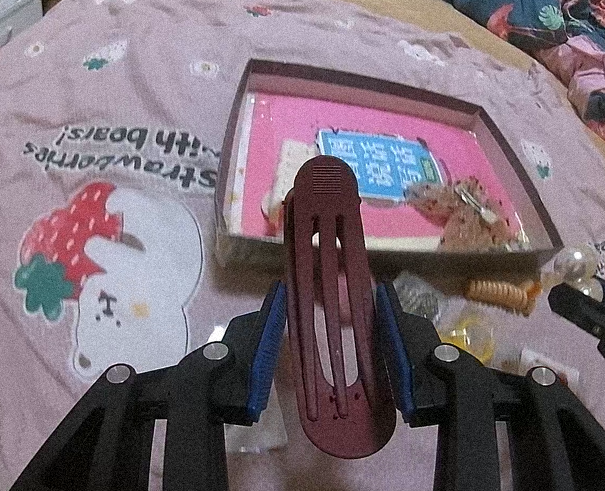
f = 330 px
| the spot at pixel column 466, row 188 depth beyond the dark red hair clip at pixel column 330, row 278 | 5.9 inches |
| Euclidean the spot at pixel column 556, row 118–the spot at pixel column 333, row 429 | 27.5 inches |
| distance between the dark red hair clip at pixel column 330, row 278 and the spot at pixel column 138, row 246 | 6.3 inches |
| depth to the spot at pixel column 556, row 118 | 18.8 inches |
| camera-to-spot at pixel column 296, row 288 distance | 4.6 inches |
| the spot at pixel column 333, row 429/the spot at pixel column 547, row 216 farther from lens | the spot at pixel column 547, row 216 |
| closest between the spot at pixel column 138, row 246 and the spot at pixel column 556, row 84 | the spot at pixel column 138, row 246 |
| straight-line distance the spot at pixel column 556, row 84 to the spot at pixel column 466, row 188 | 33.9 inches |
